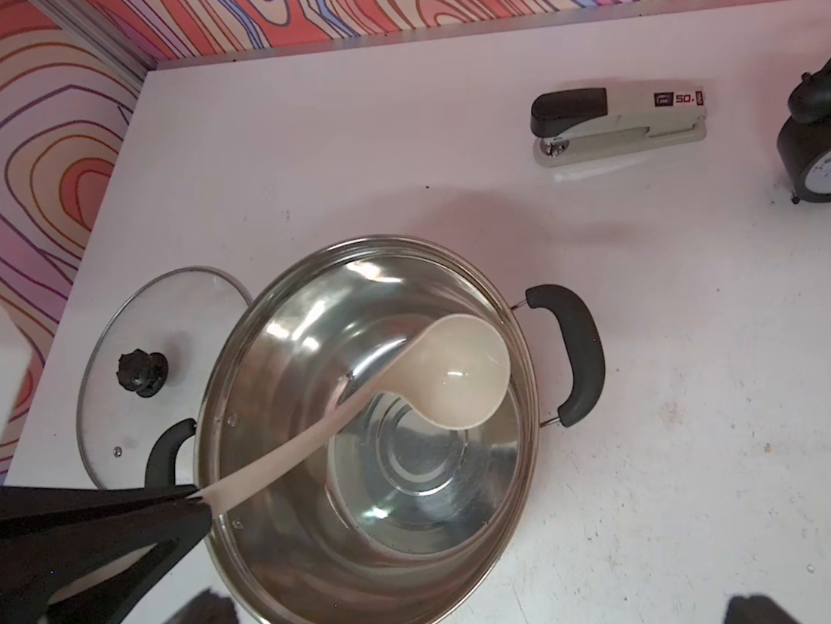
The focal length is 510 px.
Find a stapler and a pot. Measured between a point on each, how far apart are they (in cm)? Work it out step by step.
Stapler: at (593, 122), depth ≈ 44.1 cm
Pot: at (366, 543), depth ≈ 43.3 cm
Gap across the image ≈ 39.0 cm
Depth gap = 44.1 − 43.3 = 0.8 cm
Straight-line distance = √(gap across the image² + depth gap²) = √(39.0² + 0.8²) = 39.0 cm
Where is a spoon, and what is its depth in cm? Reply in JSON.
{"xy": [447, 370], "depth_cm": 35.2}
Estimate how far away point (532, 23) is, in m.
0.556
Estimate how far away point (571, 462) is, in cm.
41.1
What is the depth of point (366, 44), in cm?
61.9
